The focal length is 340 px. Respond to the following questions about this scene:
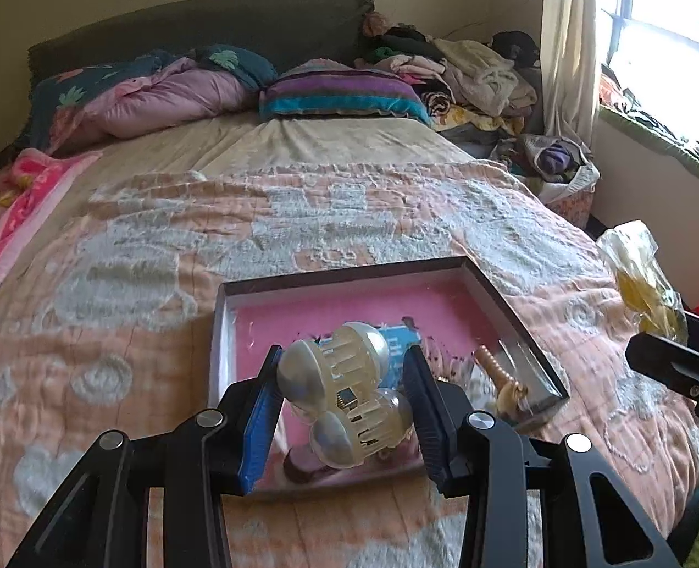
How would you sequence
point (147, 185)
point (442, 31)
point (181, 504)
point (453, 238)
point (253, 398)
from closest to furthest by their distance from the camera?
point (181, 504) < point (253, 398) < point (453, 238) < point (147, 185) < point (442, 31)

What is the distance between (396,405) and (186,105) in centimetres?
124.2

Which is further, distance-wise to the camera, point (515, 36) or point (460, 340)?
point (515, 36)

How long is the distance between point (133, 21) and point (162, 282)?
195.4 cm

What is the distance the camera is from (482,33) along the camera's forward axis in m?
1.63

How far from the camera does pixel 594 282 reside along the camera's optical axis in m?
0.43

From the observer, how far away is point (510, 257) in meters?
0.48

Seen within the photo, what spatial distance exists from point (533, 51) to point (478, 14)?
529 millimetres

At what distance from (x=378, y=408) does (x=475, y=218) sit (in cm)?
54.6

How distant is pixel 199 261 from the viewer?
16.59 inches

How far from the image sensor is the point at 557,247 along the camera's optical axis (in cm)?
50.6

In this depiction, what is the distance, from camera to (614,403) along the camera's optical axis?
0.28 metres

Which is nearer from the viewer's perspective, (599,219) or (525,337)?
(525,337)

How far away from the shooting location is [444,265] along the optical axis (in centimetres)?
40.8

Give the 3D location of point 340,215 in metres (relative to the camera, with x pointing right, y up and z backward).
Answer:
(-0.015, 0.112, -0.545)

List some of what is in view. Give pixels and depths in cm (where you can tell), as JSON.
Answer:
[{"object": "open tray", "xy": [483, 285], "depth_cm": 38.2}, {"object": "blue card", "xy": [399, 343]}]

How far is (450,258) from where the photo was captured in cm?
40.6

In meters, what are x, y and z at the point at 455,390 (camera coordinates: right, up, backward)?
(0.031, -0.031, -0.092)
